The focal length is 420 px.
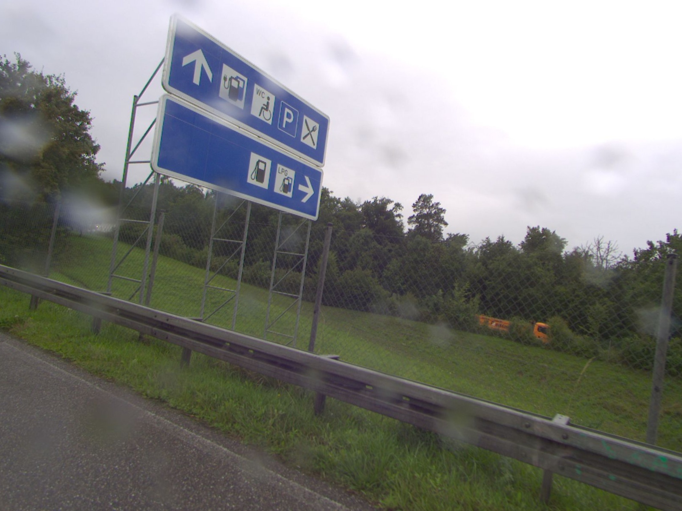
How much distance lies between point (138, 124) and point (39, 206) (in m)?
20.9

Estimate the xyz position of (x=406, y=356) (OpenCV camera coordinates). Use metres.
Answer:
(5.63, 8.26, 35.33)

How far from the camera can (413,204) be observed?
75704 mm

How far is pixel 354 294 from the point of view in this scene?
159 feet

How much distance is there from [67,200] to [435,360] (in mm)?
28322

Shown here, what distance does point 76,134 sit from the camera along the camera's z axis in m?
24.5

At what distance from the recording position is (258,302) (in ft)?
154

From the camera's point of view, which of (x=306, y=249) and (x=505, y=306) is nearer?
(x=505, y=306)

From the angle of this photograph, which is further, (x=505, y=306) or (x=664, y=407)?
(x=505, y=306)

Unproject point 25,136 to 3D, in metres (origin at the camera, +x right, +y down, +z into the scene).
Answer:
(-15.16, -5.53, 21.22)

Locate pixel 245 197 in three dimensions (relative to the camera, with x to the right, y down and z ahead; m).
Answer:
(-1.91, -1.12, 8.61)

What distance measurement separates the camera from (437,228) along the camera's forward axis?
2857 inches

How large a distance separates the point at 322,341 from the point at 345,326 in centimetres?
821

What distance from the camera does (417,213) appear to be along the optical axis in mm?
75998

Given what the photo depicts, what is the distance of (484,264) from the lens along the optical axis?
67272 mm

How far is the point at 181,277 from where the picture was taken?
5652 cm

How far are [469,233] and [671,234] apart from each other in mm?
35297

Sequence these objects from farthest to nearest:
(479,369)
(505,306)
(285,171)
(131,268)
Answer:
(131,268), (505,306), (479,369), (285,171)

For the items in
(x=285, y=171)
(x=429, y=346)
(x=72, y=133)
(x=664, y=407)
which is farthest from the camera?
(x=429, y=346)

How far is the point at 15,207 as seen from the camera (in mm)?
24347

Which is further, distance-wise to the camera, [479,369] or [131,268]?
[131,268]

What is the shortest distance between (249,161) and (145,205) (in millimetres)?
2279

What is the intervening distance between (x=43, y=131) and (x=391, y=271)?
51.5 metres
